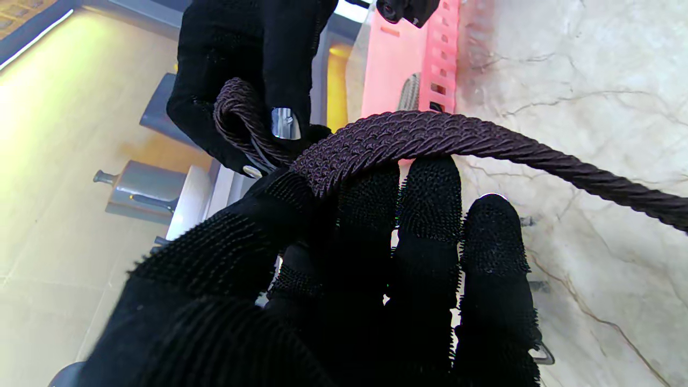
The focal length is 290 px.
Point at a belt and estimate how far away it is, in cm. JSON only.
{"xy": [408, 137], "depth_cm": 9.1}
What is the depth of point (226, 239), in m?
0.068
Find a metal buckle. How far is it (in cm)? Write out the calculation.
Pixel: (284, 123)
Edges: (286, 108), (286, 139)
Size in pixels = 139 - 108 = 31 px
Real size ≈ 1.4 cm
Depth = focal length · real size / size in pixels = 290 · 1.4 / 31 = 13.1 cm
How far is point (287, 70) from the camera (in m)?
0.133
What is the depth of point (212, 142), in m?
0.155
